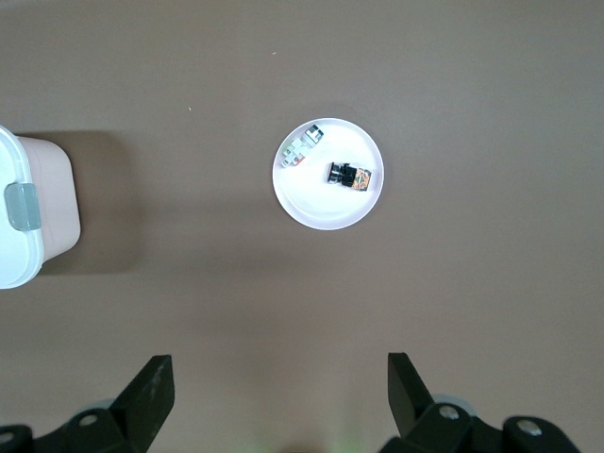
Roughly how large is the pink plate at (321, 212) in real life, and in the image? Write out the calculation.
True span ≈ 18.5 cm
Edge pixels: (327, 118), (327, 229)
Span in pixels = 229 − 118 = 111 px
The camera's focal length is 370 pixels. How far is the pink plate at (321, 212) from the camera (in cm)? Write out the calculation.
Depth = focal length × true span / span in pixels = 370 × 18.5 / 111 = 61.7 cm
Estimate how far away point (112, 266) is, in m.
0.673
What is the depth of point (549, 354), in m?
0.665
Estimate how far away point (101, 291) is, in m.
0.683
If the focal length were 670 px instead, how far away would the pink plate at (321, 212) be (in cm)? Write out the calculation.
Depth = focal length × true span / span in pixels = 670 × 18.5 / 111 = 111.7 cm
